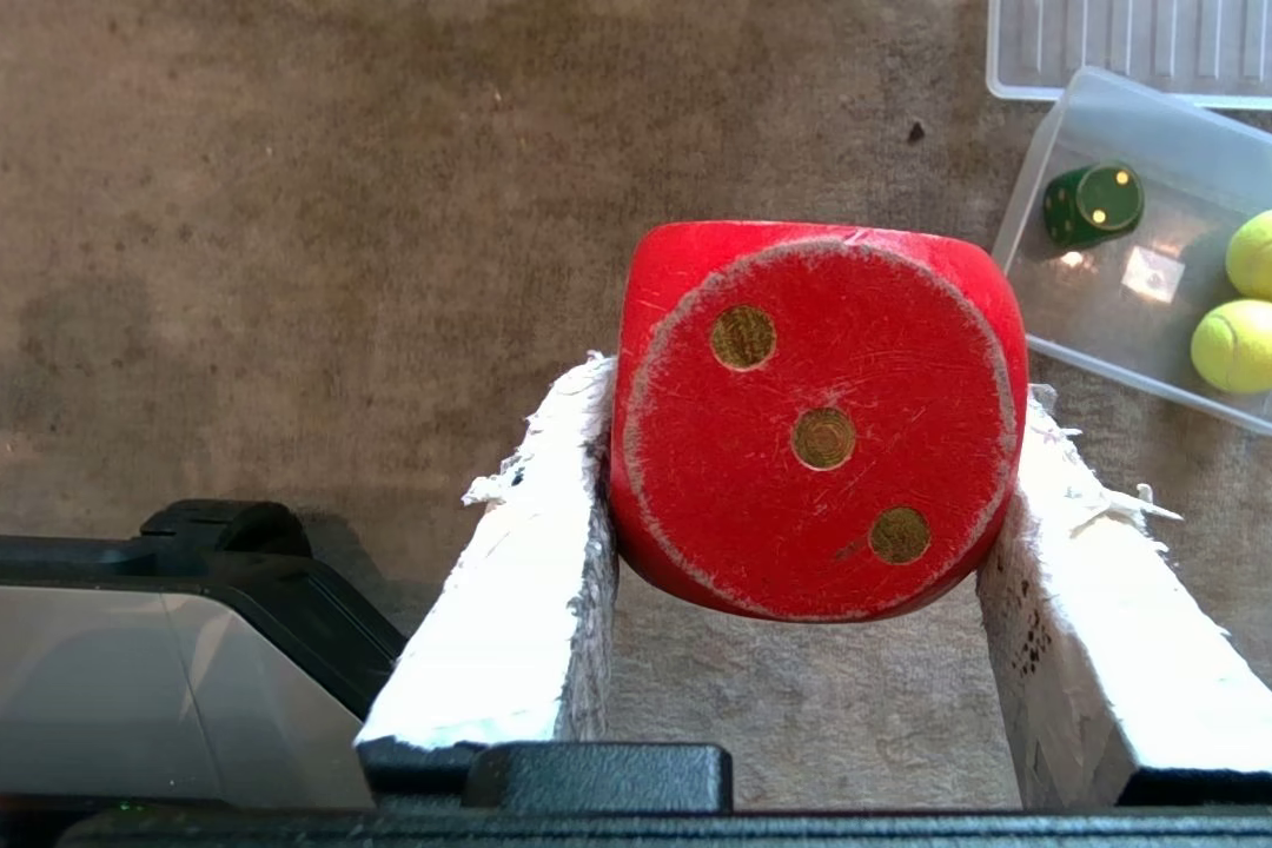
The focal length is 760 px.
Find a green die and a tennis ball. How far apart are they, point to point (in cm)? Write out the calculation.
Green die: at (1092, 198), depth ~ 50.2 cm
Tennis ball: at (1249, 333), depth ~ 50.7 cm
Difference across the image ~ 14.2 cm
Depth difference = 50.7 - 50.2 = 0.5 cm
Total distance = sqrt(difference across the image**2 + depth difference**2) = sqrt(14.2**2 + 0.5**2) = 14.2 cm
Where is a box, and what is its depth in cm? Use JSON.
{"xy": [1118, 298], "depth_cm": 55.7}
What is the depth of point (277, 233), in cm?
55.8
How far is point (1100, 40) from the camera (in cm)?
54.7
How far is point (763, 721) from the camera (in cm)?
57.1
